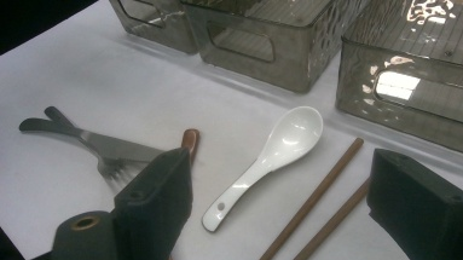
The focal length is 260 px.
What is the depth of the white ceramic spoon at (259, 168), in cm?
22.6
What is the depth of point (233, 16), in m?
0.247
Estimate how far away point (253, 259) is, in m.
0.189
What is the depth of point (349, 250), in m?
0.184
